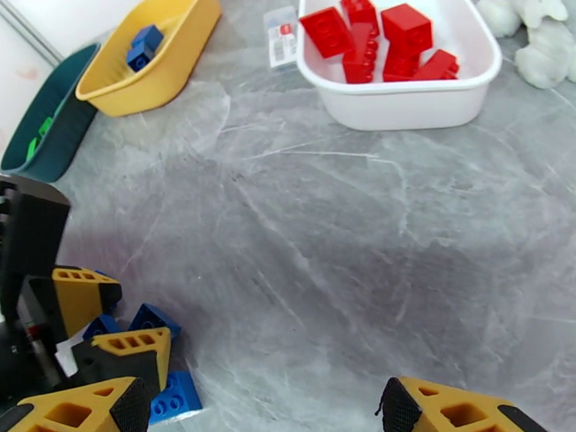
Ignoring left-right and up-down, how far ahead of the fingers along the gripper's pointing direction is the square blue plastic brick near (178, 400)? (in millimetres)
The approach depth from the fingertips to the square blue plastic brick near (178, 400) is about 75 millimetres.
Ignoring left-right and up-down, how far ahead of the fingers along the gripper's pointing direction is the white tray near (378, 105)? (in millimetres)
The approach depth from the fingertips to the white tray near (378, 105) is about 175 millimetres.
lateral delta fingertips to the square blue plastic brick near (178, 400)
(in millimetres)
Centering the tool tip on the square blue plastic brick near (178, 400) calls for a sideways translation of 60 millimetres left.
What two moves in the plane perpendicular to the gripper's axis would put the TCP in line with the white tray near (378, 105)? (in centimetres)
To line the gripper up with the white tray near (378, 105) in its own frame, it should move 8.0 centimetres right and 6.2 centimetres up.
